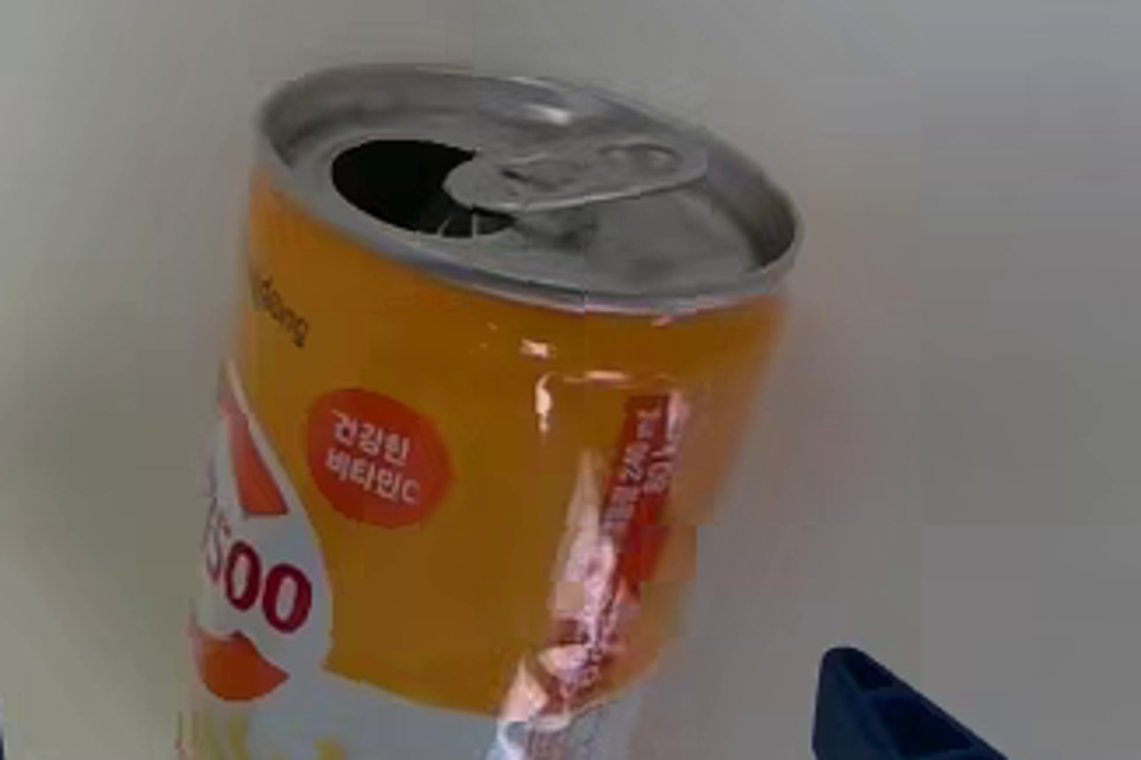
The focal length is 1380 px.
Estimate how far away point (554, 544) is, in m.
0.121
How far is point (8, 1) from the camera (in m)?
0.176
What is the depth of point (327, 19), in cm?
16.1
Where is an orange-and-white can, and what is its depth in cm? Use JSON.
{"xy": [449, 625], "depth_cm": 12.5}
